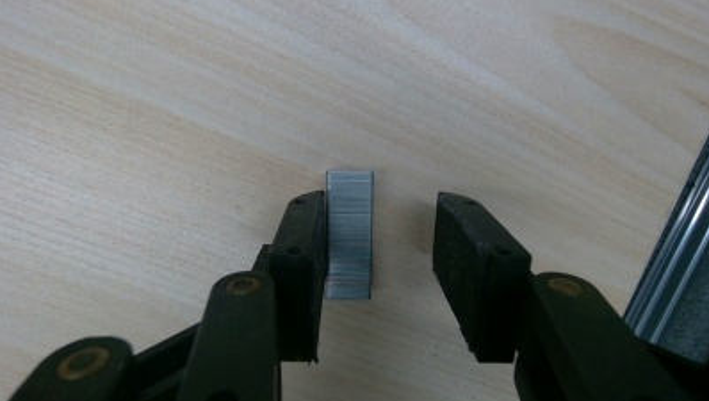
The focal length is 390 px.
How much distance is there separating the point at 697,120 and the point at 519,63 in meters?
0.06

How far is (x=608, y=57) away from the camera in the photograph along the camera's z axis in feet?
0.37

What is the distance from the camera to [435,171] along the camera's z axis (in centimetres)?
11.2

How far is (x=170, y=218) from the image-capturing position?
4.29 inches

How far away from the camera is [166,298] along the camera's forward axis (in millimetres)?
111

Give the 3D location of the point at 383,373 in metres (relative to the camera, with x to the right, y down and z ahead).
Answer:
(0.009, 0.052, 0.118)

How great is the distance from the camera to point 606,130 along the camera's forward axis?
0.12 meters

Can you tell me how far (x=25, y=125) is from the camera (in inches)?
4.10

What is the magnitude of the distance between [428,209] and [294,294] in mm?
57

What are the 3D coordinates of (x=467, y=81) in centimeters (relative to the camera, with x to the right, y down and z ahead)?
(3.2, -3.4, 11.0)

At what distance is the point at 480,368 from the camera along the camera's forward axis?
0.12m

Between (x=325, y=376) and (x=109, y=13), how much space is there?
12.0 cm

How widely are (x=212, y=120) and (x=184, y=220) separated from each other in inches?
1.16

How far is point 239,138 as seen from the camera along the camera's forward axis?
0.354 ft

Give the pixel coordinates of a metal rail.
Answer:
(683, 273)
